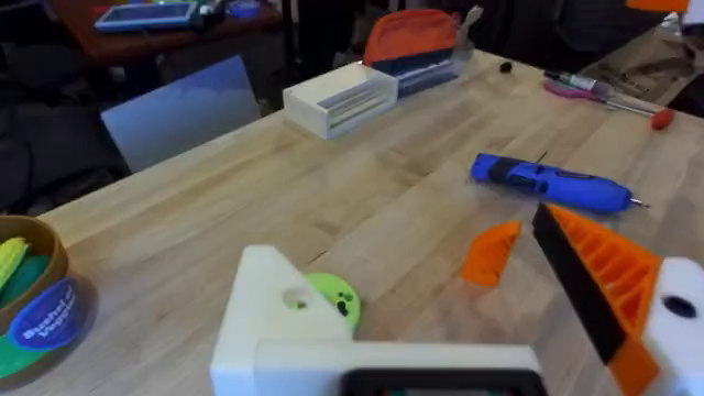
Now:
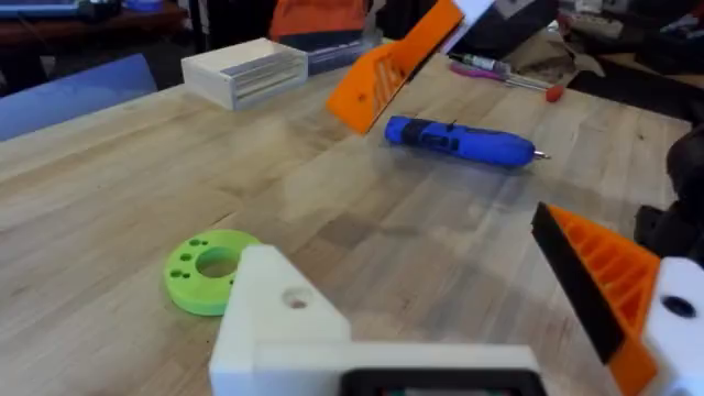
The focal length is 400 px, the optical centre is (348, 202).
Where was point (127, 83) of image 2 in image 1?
[226, 83]
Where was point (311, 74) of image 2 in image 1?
[401, 97]
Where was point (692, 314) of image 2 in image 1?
on the gripper
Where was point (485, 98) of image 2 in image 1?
[581, 124]
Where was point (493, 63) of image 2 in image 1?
[593, 83]
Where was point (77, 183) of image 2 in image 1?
[199, 214]
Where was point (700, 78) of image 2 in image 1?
out of view
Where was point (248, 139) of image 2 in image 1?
[339, 171]
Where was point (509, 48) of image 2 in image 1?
[615, 47]
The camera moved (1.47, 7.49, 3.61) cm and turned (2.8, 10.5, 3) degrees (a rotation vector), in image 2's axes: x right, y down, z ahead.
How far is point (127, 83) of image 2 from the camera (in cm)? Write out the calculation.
In image 1: (226, 83)
Lens distortion: small
Corrected for the turn = (226, 83) rotated by (-2.8, -10.5, -3) degrees = (136, 105)
Disparity in y = 105 - 83 = 22 px
Pixels from centre = 105 - 202 = -97 px
Depth = (focal length * move down - pixels from centre * move ahead) / disparity = (400 * 7.49 - (-97) * 3.61) / 22 = (2996 - (-350.17)) / 22 = 3346.17 / 22 = 152.1 cm
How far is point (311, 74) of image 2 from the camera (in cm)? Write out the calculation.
In image 1: (401, 97)
Lens distortion: small
Corrected for the turn = (401, 97) rotated by (-2.8, -10.5, -3) degrees = (322, 118)
Disparity in y = 118 - 74 = 44 px
Pixels from centre = 118 - 202 = -84 px
Depth = (focal length * move down - pixels from centre * move ahead) / disparity = (400 * 7.49 - (-84) * 3.61) / 44 = (2996 - (-303.24)) / 44 = 3299.24 / 44 = 75.0 cm
